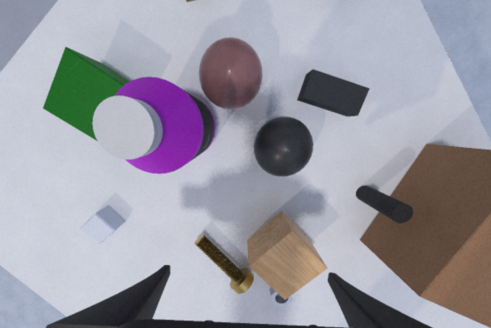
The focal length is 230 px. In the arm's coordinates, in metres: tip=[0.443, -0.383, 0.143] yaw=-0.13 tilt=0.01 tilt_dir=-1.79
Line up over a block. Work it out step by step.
Block: at (284, 256)
Where the gripper would land: (244, 201)
Error right in the image ≈ 0.040 m
Error up in the image ≈ -0.036 m
Image right, in the arm's axes = (cos(yaw), sin(yaw)) = (cos(-0.13), sin(-0.13)) = (0.992, -0.130)
Image up, in the arm's axes = (-sin(yaw), cos(yaw)) = (0.130, 0.992)
Move = error right · image right + error up · image up = 0.040 · (0.992, -0.130) + (-0.036) · (0.130, 0.992) = (0.035, -0.041) m
Target = tip + move = (0.443, -0.383) + (0.035, -0.041) = (0.478, -0.424) m
Length of the move = √(0.035² + (-0.041)²) = 0.054 m
Lined up to begin with (within 0.02 m)? 0.054 ≥ 0.02, so no
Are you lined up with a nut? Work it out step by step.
Nut: at (279, 300)
Where the gripper would land: (244, 201)
Error right in the image ≈ 0.052 m
Error up in the image ≈ -0.131 m
Image right, in the arm's axes = (cos(yaw), sin(yaw)) = (cos(-0.13), sin(-0.13)) = (0.992, -0.130)
Image up, in the arm's axes = (-sin(yaw), cos(yaw)) = (0.130, 0.992)
Move = error right · image right + error up · image up = 0.052 · (0.992, -0.130) + (-0.131) · (0.130, 0.992) = (0.035, -0.137) m
Target = tip + move = (0.443, -0.383) + (0.035, -0.137) = (0.478, -0.520) m
Length of the move = √(0.035² + (-0.137)²) = 0.141 m
Lined up (within 0.02 m)? 0.141 ≥ 0.02, so no
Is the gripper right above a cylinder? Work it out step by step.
Cylinder: at (385, 204)
Where the gripper would land: (244, 201)
Error right in the image ≈ 0.128 m
Error up in the image ≈ 0.022 m
Image right, in the arm's axes = (cos(yaw), sin(yaw)) = (cos(-0.13), sin(-0.13)) = (0.992, -0.130)
Image up, in the arm's axes = (-sin(yaw), cos(yaw)) = (0.130, 0.992)
Move = error right · image right + error up · image up = 0.128 · (0.992, -0.130) + 0.022 · (0.130, 0.992) = (0.130, 0.005) m
Target = tip + move = (0.443, -0.383) + (0.130, 0.005) = (0.573, -0.378) m
Length of the move = √(0.130² + 0.005²) = 0.130 m
Lined up (within 0.02 m)? 0.130 ≥ 0.02, so no
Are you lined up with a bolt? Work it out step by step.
Bolt: at (224, 263)
Where the gripper would land: (244, 201)
Error right in the image ≈ -0.020 m
Error up in the image ≈ -0.070 m
Image right, in the arm's axes = (cos(yaw), sin(yaw)) = (cos(-0.13), sin(-0.13)) = (0.992, -0.130)
Image up, in the arm's axes = (-sin(yaw), cos(yaw)) = (0.130, 0.992)
Move = error right · image right + error up · image up = -0.020 · (0.992, -0.130) + (-0.070) · (0.130, 0.992) = (-0.029, -0.067) m
Target = tip + move = (0.443, -0.383) + (-0.029, -0.067) = (0.414, -0.450) m
Length of the move = √((-0.029)² + (-0.067)²) = 0.073 m
Lined up (within 0.02 m)? 0.073 ≥ 0.02, so no
